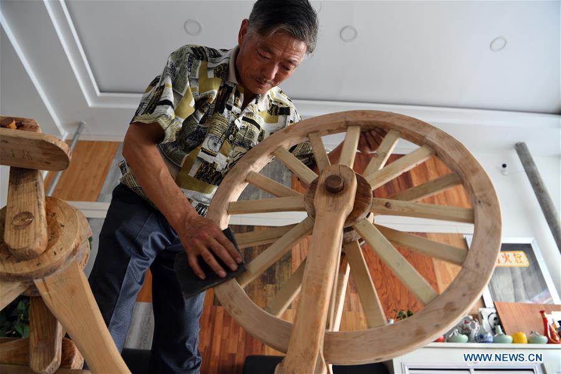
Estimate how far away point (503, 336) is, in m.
2.697
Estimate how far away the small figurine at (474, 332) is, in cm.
274.8
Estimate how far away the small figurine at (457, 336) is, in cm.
264.8
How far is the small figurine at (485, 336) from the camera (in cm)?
268.6
